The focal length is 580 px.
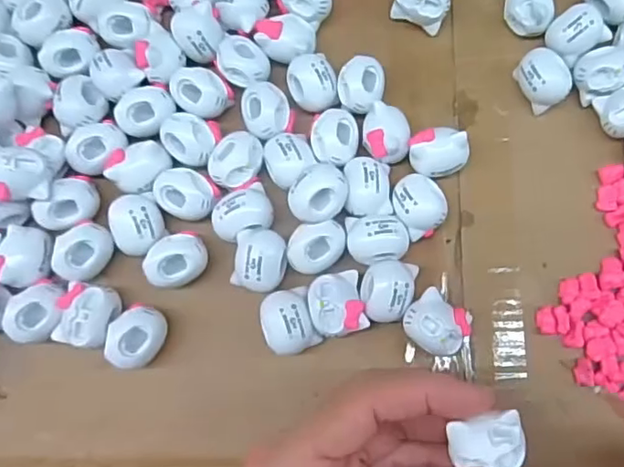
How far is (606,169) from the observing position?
24.4 centimetres

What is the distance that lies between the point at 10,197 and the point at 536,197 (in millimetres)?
220

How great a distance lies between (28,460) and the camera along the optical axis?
26.3cm

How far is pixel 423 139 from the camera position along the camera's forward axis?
0.245 m

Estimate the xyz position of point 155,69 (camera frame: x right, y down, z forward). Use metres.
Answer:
(-0.068, -0.073, 0.270)

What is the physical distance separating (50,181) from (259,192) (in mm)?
85

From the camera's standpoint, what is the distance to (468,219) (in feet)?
0.826

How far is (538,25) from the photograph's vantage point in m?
0.251

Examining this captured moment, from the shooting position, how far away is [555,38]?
248 millimetres

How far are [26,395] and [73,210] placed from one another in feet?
0.264

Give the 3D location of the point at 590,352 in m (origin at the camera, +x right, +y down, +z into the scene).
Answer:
(0.115, 0.050, 0.228)

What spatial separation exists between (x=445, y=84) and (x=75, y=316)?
189 mm

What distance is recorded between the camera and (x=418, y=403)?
18.9 cm

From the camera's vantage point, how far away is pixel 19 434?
265mm

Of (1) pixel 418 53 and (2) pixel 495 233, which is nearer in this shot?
(2) pixel 495 233

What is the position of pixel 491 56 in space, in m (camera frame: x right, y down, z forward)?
(0.086, -0.086, 0.268)

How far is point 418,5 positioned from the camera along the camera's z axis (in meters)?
0.262

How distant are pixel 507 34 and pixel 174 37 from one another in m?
0.155

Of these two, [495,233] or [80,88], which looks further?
[80,88]

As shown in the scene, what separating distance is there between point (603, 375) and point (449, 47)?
0.165 metres

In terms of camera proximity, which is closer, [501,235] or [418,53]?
[501,235]
